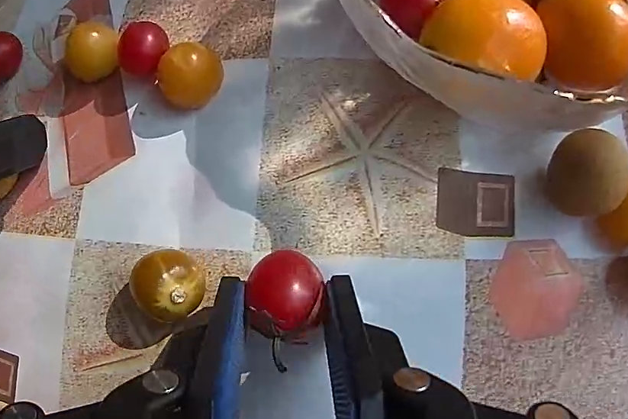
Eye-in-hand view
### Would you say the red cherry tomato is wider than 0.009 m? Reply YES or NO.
YES

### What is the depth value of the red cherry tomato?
0.114 m

